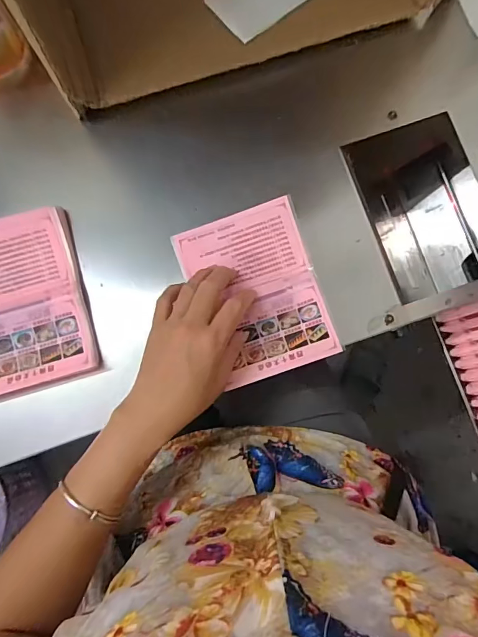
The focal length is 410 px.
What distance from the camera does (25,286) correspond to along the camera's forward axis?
39.9 cm

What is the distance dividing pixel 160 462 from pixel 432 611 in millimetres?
316

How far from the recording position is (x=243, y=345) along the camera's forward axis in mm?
392

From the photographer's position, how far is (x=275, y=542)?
24.6 centimetres

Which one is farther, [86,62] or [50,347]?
[86,62]

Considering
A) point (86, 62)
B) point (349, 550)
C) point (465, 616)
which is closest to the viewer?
point (465, 616)

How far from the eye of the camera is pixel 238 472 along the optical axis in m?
0.374

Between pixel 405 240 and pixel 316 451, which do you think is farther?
pixel 405 240

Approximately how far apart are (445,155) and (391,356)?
1.960 feet

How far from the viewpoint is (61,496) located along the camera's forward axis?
325 millimetres

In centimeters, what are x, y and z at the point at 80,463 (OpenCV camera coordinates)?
(-13.3, 12.3, 33.5)

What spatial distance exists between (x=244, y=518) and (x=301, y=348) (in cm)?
16.5

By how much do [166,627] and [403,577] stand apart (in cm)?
13.2

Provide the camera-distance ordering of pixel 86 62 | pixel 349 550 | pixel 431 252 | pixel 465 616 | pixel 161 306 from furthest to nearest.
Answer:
pixel 431 252, pixel 86 62, pixel 161 306, pixel 349 550, pixel 465 616

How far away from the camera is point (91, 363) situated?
0.380m

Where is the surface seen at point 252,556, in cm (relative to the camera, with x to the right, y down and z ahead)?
(0.9, 14.8, 24.1)

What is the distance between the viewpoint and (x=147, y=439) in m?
0.323

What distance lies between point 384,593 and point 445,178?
1.646ft

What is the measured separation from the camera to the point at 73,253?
1.345 feet

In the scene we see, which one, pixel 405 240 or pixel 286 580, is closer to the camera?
pixel 286 580

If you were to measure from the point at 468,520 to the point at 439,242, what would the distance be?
0.853 metres

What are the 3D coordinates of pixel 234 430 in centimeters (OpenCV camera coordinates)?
(-0.5, 12.9, 45.2)

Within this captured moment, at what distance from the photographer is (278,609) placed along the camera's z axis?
19.6cm
